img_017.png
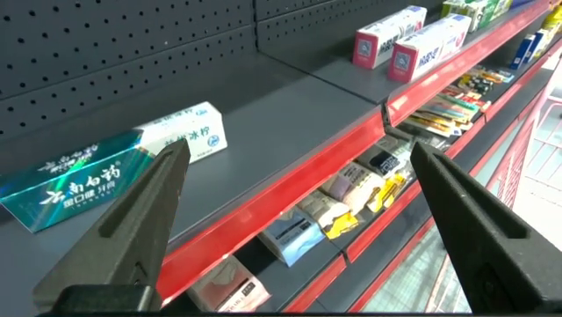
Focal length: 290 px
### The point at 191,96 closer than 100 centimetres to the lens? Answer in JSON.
{"answer": true}

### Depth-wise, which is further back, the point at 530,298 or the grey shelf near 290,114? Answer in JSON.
{"answer": "grey shelf near 290,114"}

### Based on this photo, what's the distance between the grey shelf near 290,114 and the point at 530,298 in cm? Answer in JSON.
{"answer_cm": 37}

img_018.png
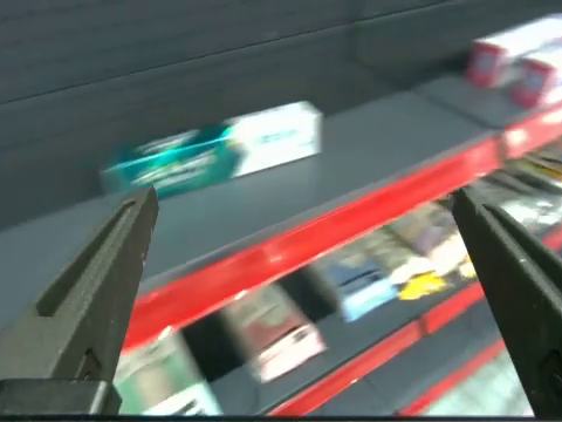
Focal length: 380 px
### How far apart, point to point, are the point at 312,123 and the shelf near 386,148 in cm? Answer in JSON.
{"answer_cm": 10}

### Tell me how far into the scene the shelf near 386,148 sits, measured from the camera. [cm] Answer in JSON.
{"answer_cm": 46}

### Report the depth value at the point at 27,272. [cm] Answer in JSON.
{"answer_cm": 35}

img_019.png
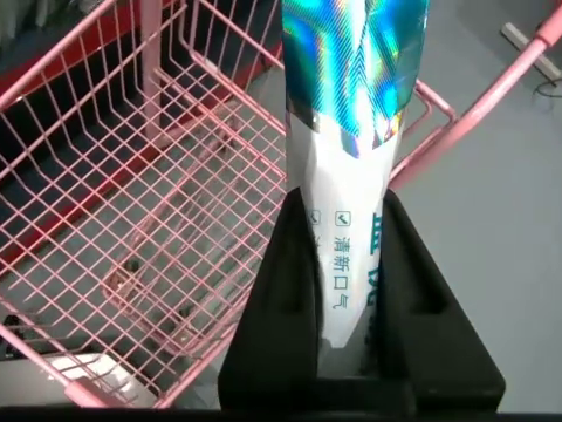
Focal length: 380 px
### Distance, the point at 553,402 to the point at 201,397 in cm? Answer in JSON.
{"answer_cm": 113}

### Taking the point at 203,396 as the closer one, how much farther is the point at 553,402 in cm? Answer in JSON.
{"answer_cm": 20}

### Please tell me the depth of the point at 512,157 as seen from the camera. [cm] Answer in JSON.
{"answer_cm": 139}

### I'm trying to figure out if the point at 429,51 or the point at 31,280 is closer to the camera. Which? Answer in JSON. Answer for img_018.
{"answer": "point at 31,280"}

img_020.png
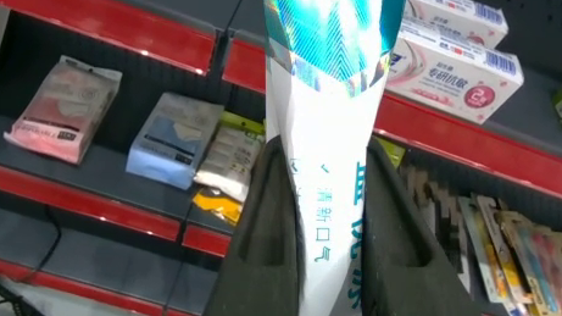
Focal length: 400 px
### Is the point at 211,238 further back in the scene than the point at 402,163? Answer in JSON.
{"answer": false}

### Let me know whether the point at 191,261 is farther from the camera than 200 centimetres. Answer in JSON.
{"answer": false}

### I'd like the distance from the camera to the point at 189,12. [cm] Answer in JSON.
{"answer_cm": 39}

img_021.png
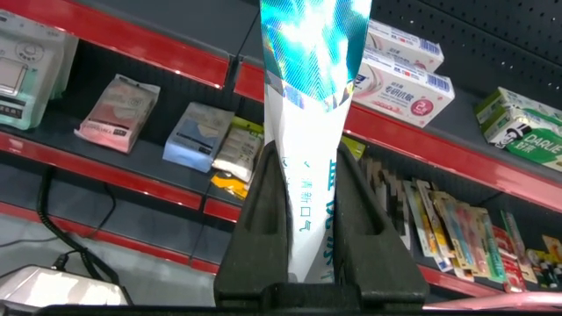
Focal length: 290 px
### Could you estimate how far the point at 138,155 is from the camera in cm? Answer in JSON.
{"answer_cm": 73}

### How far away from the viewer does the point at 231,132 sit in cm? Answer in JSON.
{"answer_cm": 81}

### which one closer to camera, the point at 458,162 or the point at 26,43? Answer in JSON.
{"answer": "point at 458,162"}

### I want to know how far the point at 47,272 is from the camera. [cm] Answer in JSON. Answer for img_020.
{"answer_cm": 103}

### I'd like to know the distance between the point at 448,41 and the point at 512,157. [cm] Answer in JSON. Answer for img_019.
{"answer_cm": 51}

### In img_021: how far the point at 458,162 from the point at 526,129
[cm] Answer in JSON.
{"answer_cm": 10}

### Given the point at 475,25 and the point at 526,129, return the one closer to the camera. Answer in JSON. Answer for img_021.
{"answer": "point at 526,129"}

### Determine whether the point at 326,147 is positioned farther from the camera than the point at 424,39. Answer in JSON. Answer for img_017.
{"answer": false}

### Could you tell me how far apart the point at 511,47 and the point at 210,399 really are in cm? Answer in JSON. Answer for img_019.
{"answer_cm": 171}

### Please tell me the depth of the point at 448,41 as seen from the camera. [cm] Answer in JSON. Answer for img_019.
{"answer_cm": 147}

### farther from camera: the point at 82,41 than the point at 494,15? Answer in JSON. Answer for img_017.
{"answer": false}

